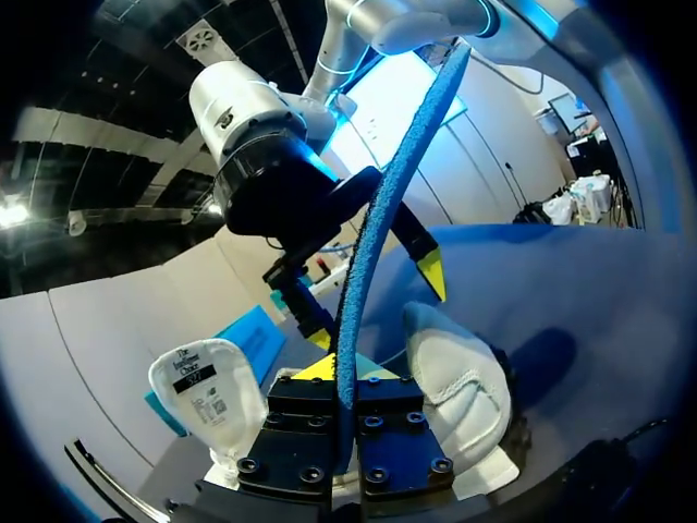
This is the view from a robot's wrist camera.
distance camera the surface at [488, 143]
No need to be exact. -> 6 feet
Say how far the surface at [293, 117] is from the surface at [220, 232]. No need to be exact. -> 9 feet
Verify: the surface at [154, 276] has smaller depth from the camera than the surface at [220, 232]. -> Yes
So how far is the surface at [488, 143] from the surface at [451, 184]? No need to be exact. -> 2 feet
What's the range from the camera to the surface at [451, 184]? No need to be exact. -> 6 feet
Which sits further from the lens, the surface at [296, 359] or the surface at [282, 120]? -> The surface at [296, 359]
